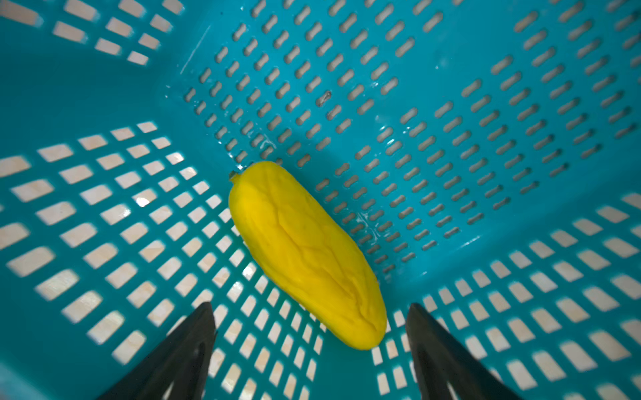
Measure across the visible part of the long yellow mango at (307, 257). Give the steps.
True span: about 4.2 cm
Endpoints: (277, 285), (340, 227)
Span in the image = sqrt((340 - 277)^2 + (285 - 227)^2) = 86 px
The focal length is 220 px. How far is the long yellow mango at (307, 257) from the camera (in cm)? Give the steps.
Distance = focal length * true span / span in the image = 220 * 4.2 / 86 = 10.7 cm
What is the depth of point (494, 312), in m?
0.12
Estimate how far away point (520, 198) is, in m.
0.13
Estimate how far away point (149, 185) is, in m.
0.11
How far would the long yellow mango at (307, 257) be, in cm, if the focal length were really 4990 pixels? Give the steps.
Distance = focal length * true span / span in the image = 4990 * 4.2 / 86 = 243.7 cm
